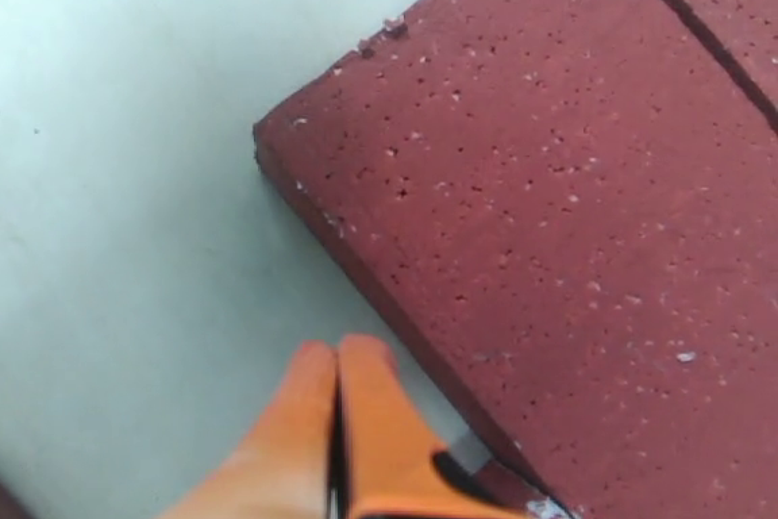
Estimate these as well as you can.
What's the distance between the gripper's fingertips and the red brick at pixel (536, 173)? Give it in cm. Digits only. 9.4
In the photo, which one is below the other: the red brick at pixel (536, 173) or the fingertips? the fingertips
